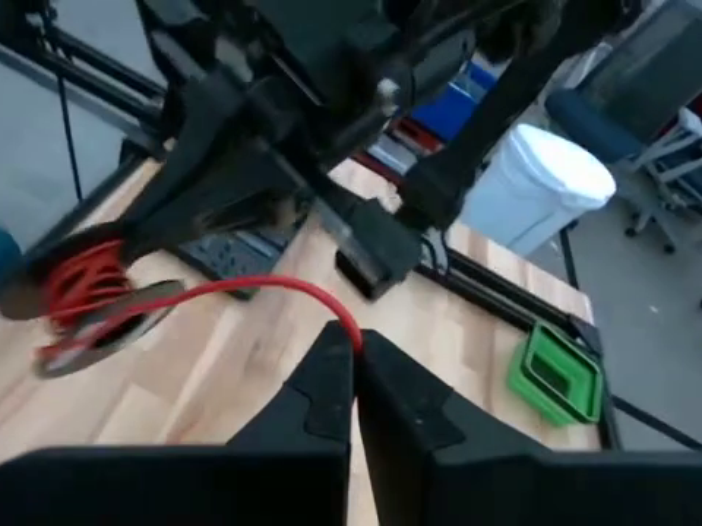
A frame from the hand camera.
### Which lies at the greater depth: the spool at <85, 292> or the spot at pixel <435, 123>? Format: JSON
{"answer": "spot at pixel <435, 123>"}

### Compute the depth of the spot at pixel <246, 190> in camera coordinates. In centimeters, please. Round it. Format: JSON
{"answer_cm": 19}

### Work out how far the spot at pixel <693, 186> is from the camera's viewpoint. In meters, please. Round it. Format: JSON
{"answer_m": 3.15}

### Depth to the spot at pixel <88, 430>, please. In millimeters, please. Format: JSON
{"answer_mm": 377}

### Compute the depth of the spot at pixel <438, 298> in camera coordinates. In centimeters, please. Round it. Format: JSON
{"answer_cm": 71}

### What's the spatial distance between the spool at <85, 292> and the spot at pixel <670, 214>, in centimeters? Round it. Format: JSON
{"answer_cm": 420}

